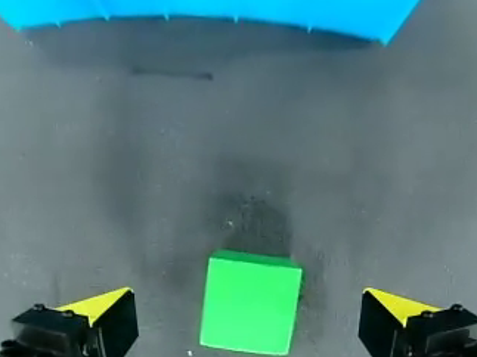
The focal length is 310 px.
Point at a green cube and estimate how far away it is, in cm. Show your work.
Position in the image: (251, 294)
Endpoints: (203, 296), (296, 309)
Size in the image = sqrt((296 - 203)**2 + (309 - 296)**2) = 94 px
Real size ~ 2.7 cm
Distance from the camera = focal length * real size / size in the image = 310 * 2.7 / 94 = 8.9 cm
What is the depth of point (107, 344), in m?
0.076
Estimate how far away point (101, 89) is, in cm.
12.2
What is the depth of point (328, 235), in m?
0.116
